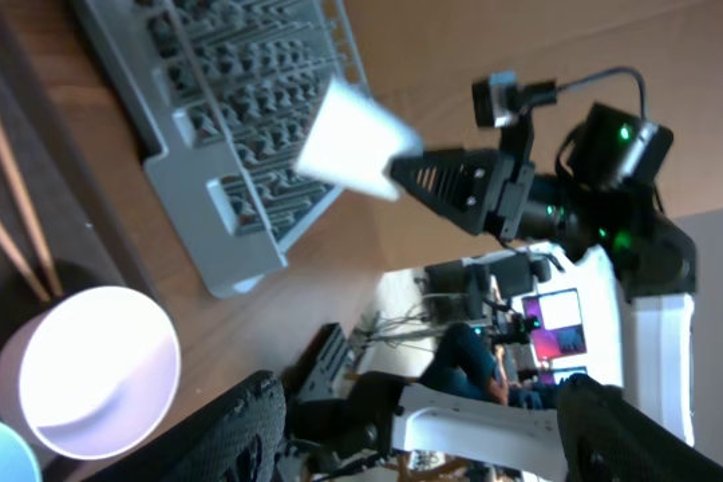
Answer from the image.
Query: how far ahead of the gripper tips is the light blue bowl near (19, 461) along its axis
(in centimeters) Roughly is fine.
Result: 10
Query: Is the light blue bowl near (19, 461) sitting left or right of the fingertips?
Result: left
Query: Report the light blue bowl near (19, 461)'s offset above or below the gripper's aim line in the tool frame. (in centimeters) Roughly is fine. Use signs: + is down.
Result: 16
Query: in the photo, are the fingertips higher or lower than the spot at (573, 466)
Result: higher
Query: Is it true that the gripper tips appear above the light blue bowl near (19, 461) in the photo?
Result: yes
